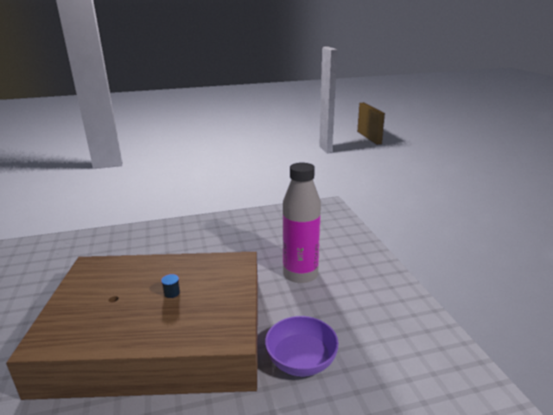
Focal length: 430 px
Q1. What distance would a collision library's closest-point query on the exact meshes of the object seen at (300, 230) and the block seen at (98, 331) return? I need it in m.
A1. 0.036

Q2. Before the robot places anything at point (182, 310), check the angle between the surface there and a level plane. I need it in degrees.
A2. 0

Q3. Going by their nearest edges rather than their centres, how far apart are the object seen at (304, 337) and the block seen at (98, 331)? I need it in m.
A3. 0.009

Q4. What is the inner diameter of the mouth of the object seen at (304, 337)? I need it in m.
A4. 0.069

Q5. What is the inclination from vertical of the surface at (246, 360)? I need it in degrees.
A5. 0

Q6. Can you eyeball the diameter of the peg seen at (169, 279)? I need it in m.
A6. 0.017

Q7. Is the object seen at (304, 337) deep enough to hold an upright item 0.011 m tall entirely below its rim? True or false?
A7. True

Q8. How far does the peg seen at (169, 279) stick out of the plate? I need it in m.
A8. 0.018

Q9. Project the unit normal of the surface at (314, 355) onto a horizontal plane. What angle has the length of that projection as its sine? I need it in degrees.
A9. 0

